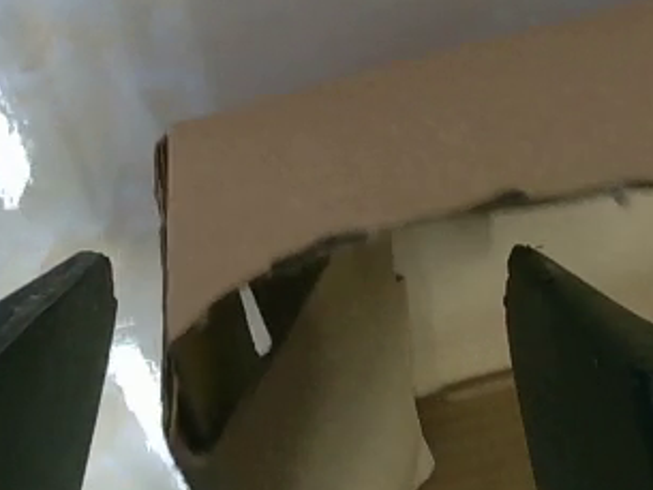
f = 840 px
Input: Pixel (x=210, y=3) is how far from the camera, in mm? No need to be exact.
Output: 133 millimetres.
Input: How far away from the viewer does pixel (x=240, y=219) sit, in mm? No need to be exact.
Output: 111 millimetres.
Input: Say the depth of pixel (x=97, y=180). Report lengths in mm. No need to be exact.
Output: 150 millimetres.
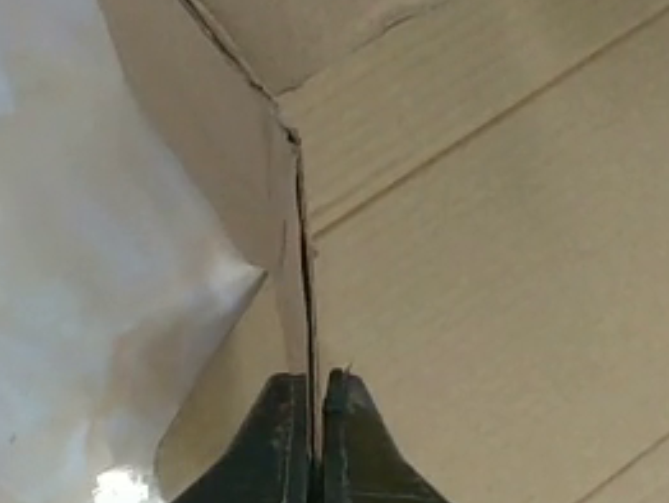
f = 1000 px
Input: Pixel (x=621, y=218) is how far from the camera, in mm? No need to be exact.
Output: 237 millimetres.
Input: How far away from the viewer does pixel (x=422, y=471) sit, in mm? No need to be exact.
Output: 227 millimetres.
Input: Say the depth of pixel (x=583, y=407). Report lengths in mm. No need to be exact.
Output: 237 millimetres.
